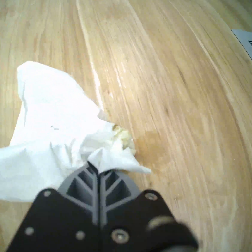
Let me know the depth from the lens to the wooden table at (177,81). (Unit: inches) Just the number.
7.3
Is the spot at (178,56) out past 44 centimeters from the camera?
No
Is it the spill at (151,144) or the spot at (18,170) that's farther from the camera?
spill at (151,144)
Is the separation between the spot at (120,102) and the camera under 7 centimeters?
No
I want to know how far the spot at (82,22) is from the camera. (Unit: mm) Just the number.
204
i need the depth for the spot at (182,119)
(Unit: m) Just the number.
0.171
